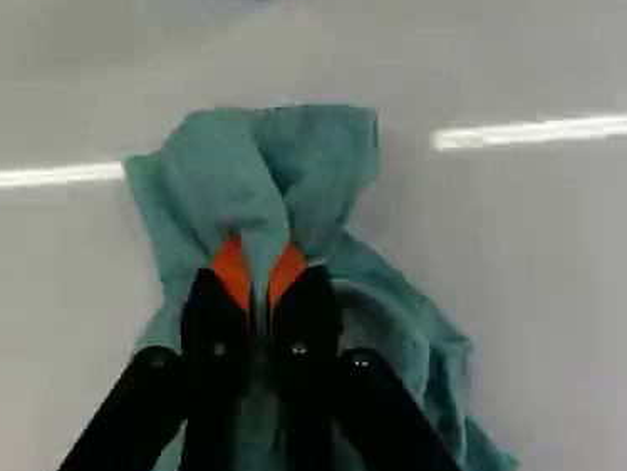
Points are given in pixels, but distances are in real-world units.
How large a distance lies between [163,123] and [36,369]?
6.05 inches

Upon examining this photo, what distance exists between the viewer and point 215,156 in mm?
152

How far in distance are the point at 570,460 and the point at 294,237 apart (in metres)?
0.159

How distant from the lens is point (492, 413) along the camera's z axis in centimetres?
20.4

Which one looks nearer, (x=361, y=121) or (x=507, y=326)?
(x=361, y=121)

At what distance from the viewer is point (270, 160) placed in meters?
0.158

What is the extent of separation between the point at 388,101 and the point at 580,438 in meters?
0.184

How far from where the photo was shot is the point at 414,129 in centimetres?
22.9

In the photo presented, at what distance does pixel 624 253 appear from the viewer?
0.715 ft

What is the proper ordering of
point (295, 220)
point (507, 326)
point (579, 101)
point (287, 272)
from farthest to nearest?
1. point (579, 101)
2. point (507, 326)
3. point (295, 220)
4. point (287, 272)

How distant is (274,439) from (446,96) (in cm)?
19.5

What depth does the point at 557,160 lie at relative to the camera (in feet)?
0.742

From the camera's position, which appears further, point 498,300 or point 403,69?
point 403,69

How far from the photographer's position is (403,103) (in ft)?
0.760

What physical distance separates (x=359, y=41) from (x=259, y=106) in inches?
2.90

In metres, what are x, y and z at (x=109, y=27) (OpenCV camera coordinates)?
(-0.137, -0.140, 0.240)

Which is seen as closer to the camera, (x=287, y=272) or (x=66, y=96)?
(x=287, y=272)

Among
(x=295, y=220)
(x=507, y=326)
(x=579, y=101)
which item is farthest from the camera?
(x=579, y=101)

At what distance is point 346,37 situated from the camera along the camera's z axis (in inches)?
9.40

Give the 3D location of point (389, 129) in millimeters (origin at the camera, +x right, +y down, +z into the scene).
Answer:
(42, -60, 229)

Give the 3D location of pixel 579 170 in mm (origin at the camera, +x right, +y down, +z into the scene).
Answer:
(136, -35, 225)

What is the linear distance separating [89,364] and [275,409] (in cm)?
12.8

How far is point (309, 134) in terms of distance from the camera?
0.162 m
